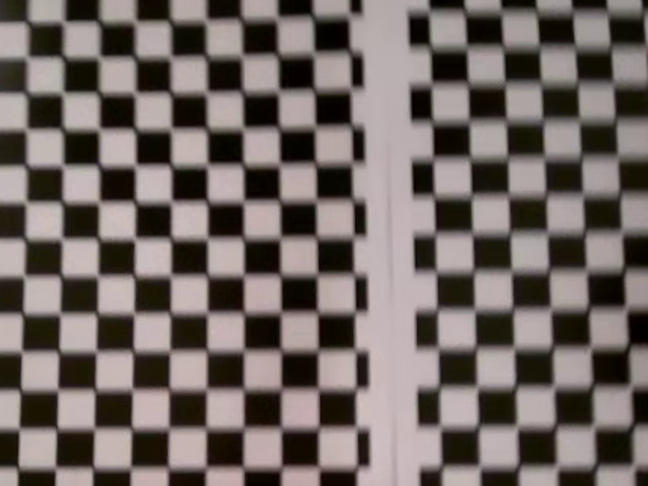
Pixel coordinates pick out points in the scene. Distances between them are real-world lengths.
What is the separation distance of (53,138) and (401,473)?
0.08 meters

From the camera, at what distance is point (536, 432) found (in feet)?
0.29

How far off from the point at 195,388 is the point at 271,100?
52 mm

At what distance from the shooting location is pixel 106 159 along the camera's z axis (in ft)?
0.30

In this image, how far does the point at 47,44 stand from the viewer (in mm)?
93

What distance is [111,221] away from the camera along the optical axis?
0.09 meters

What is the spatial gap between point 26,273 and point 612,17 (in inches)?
4.43

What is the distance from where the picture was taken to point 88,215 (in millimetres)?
90

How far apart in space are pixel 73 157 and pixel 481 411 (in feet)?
0.27

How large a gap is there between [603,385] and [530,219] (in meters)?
0.03

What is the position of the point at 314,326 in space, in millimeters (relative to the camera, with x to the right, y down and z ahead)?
(-2, 14, 90)

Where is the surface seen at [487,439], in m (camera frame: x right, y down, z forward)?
(0.027, 0.033, 0.089)

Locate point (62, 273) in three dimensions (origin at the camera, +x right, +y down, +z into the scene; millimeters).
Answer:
(-45, 5, 89)

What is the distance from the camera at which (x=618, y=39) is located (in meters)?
0.10

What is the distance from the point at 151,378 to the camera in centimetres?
8.7

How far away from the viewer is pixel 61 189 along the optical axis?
90mm

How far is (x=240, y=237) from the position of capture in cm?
9.1

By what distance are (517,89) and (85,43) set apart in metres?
0.08
